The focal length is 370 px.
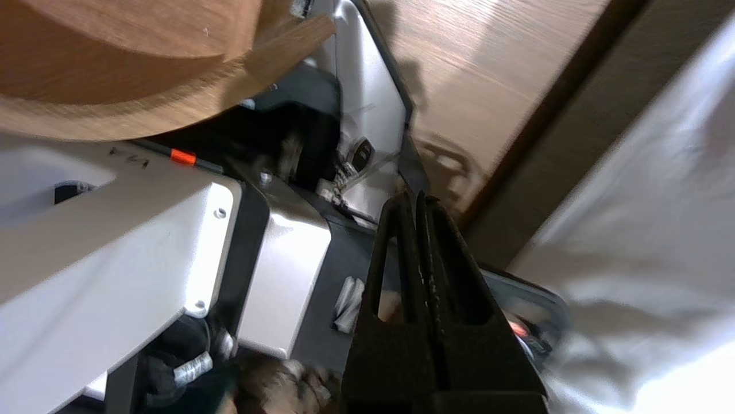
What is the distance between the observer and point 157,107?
0.17 metres

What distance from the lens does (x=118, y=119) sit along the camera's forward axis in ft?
0.59

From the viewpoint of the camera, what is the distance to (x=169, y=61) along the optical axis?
271 millimetres

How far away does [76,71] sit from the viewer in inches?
9.23

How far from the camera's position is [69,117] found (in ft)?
0.60

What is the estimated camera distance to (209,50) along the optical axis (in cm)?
27.0

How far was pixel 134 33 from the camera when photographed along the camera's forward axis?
269mm

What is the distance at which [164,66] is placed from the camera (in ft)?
0.87
